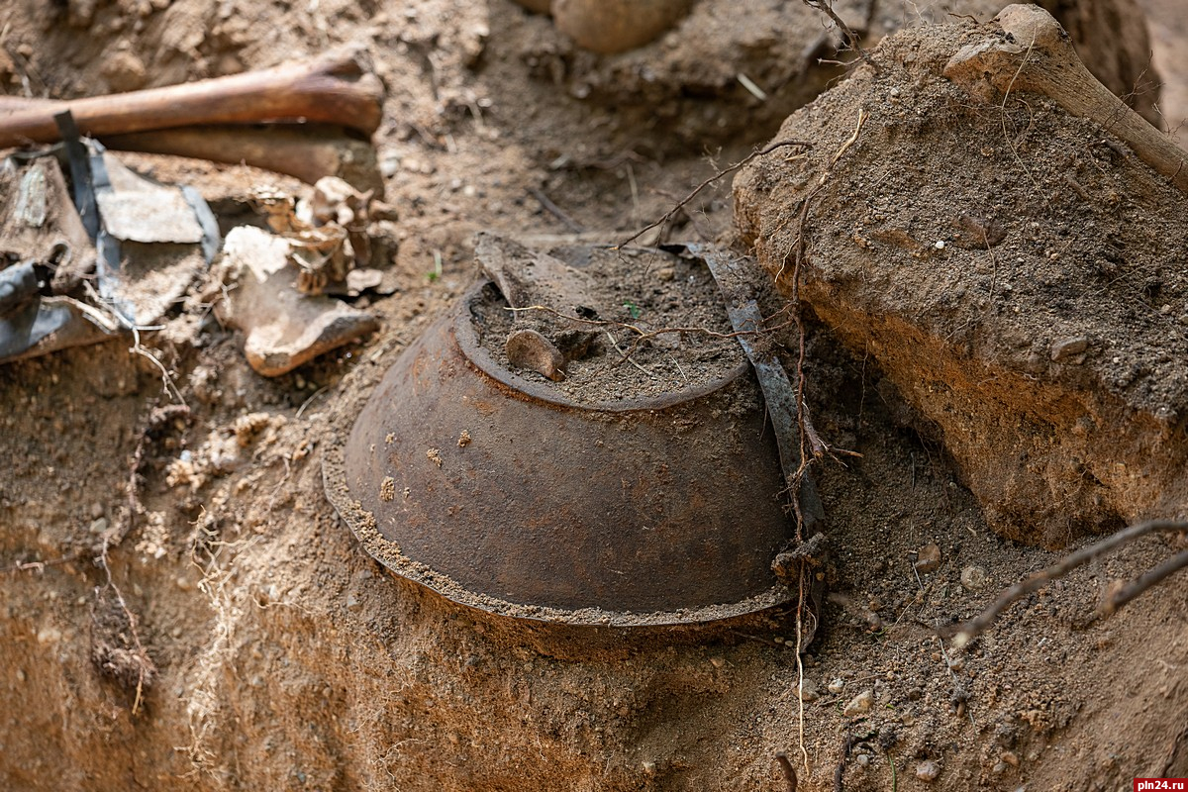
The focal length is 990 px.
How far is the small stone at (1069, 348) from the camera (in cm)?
181.4
